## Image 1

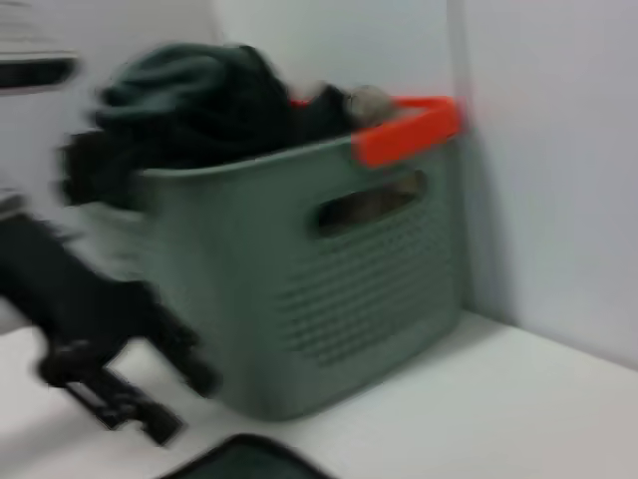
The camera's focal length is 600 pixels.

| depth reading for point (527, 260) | 49.9 cm |
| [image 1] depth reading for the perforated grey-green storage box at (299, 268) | 43.7 cm |
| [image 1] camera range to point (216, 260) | 41.4 cm |
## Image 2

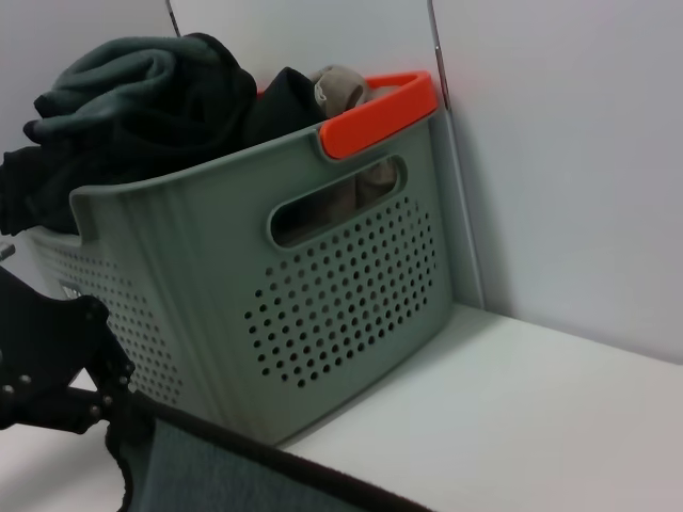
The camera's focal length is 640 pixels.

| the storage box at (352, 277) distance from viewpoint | 46.4 cm |
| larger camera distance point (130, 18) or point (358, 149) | point (130, 18) |
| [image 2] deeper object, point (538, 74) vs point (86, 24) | point (86, 24) |
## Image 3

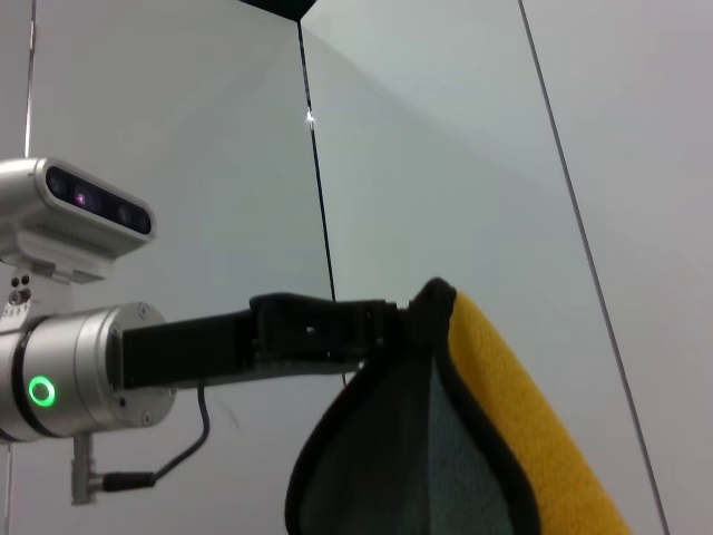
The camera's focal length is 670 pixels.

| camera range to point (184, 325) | 27.9 cm |
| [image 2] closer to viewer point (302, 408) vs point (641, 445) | point (641, 445) |
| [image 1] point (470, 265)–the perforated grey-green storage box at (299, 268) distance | 19.2 cm |
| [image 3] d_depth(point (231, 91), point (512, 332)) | 25.6 cm |
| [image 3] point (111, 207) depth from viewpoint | 35.2 cm |
